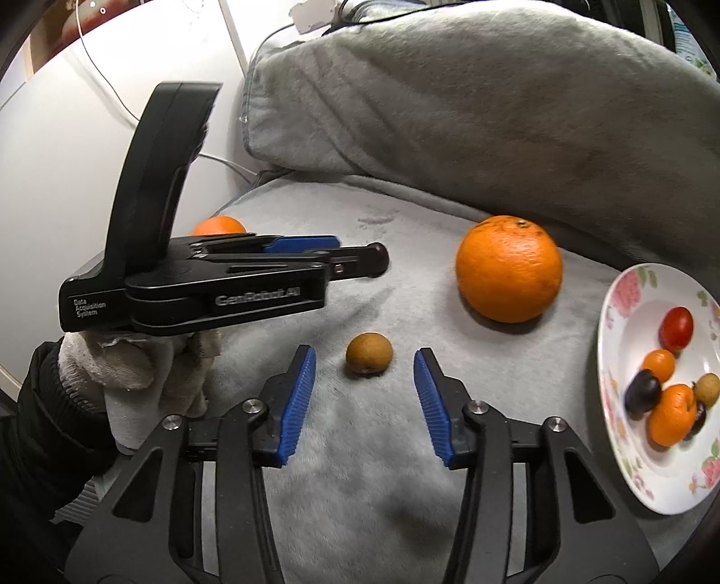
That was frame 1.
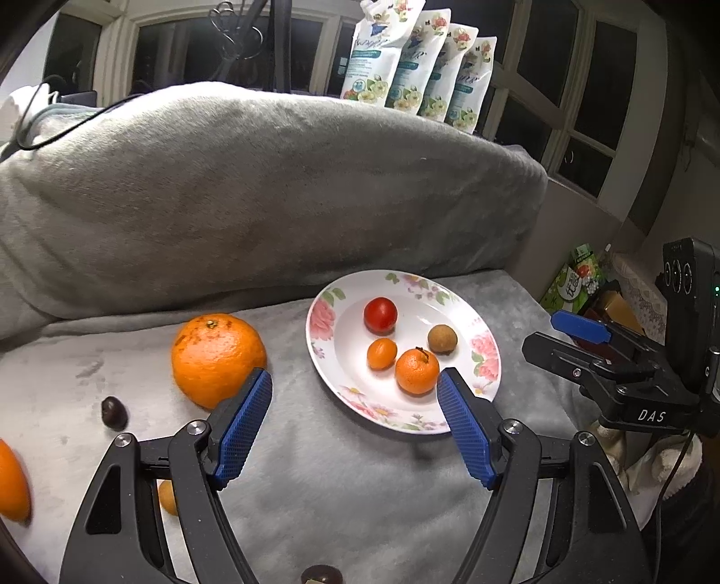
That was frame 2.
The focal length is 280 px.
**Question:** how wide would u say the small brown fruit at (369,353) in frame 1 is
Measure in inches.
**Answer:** 1.1 inches

